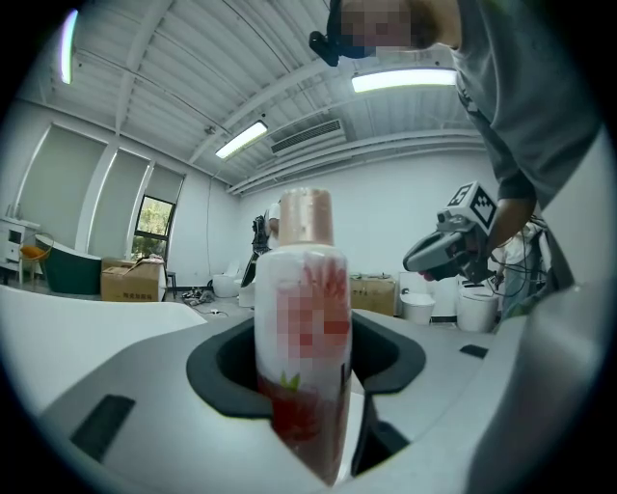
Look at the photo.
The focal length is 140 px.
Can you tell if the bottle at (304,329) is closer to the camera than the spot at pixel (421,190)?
yep
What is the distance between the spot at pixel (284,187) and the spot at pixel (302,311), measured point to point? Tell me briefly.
approx 332 cm
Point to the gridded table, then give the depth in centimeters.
I can't tell, because I don't see any gridded table.
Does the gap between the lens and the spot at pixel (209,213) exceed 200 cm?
yep
